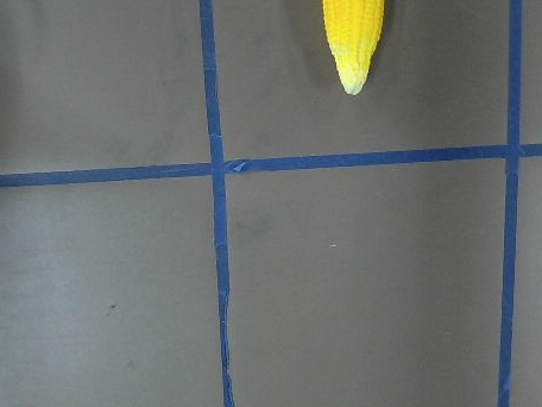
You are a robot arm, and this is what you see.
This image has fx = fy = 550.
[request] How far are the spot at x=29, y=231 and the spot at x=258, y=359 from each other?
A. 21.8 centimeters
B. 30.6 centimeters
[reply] A
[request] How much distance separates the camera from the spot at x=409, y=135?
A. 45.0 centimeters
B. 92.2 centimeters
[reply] A
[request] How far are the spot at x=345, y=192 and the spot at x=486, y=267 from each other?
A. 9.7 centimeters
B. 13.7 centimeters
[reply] B
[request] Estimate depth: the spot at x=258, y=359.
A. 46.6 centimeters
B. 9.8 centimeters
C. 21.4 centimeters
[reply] A
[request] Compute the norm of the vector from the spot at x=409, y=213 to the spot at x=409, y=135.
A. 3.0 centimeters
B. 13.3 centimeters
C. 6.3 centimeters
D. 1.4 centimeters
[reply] C
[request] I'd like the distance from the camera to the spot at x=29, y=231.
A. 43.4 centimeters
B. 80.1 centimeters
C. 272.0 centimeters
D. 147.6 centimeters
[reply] A
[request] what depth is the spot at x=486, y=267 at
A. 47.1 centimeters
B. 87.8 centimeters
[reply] A
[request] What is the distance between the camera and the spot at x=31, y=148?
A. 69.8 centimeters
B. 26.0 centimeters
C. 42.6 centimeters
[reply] C
